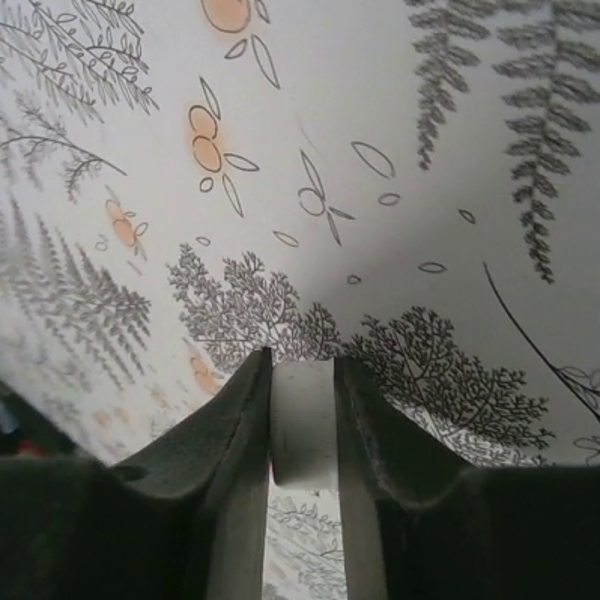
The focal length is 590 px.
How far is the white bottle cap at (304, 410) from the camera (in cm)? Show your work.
Physical size ≈ 3.1 cm
Opposite edges: (304, 361), (304, 489)
Apparent size = 489 - 361 = 128 px
Distance = focal length * physical size / apparent size = 590 * 3.1 / 128 = 14.3 cm
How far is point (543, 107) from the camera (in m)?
0.084
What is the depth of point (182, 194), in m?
0.155
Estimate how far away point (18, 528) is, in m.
0.034
